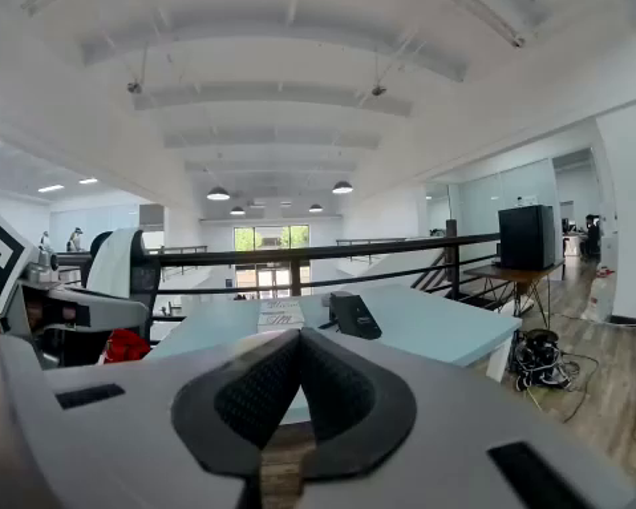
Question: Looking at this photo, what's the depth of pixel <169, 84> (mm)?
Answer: 2114mm

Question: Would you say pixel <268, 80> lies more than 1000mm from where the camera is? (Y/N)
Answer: Y

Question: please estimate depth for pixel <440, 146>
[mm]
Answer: 3163mm

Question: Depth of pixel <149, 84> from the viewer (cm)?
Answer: 194.4cm

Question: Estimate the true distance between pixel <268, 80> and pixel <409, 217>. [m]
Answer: 4.111m

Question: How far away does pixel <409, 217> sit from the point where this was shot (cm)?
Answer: 451.3cm

